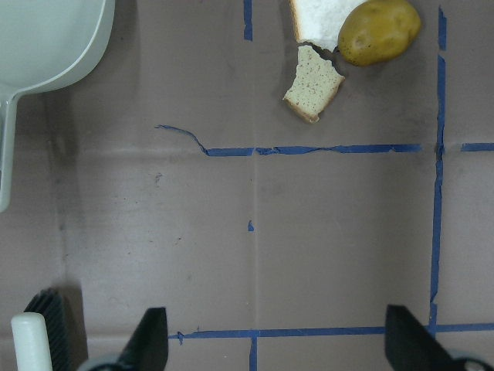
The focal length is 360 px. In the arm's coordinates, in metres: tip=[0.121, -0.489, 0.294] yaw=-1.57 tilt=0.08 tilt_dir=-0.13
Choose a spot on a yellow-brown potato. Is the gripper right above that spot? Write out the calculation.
Yellow-brown potato: at (380, 30)
Spot straight below the gripper: (256, 222)
Gap right in the image ≈ 0.135 m
Gap up in the image ≈ 0.213 m
Image right, in the arm's axes = (cos(yaw), sin(yaw)) = (cos(-1.57), sin(-1.57)) = (0.001, -1.000)
Image up, in the arm's axes = (-sin(yaw), cos(yaw)) = (1.000, 0.001)
Move = gap right * image right + gap up * image up = 0.135 * (0.001, -1.000) + 0.213 * (1.000, 0.001) = (0.213, -0.135) m
Goal = tip + move = (0.121, -0.489) + (0.213, -0.135) = (0.334, -0.624) m
Distance to move = sqrt(0.213^2 + (-0.135)^2) = 0.252 m
Lined up (within 0.02 m)? 0.252 >= 0.02, so no
